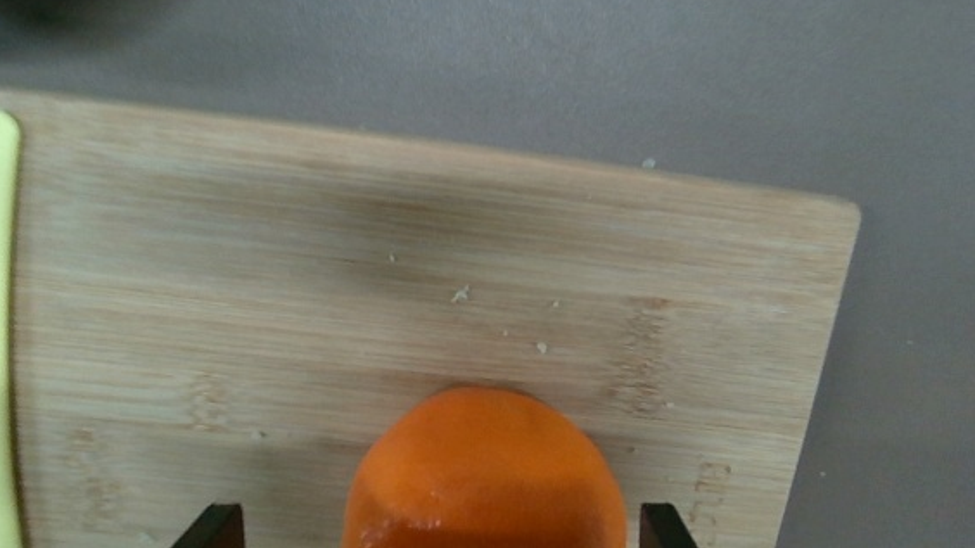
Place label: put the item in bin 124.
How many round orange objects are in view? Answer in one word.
One
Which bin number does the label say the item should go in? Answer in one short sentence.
The item should go in bin 124.
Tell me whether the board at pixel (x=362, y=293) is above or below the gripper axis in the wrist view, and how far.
up by 2.1 inches
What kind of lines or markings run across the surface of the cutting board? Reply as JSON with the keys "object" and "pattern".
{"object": "cutting board", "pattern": "streaky grain"}
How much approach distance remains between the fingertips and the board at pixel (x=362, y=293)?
1.0 inches
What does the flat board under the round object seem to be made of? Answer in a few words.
Wood or bamboo
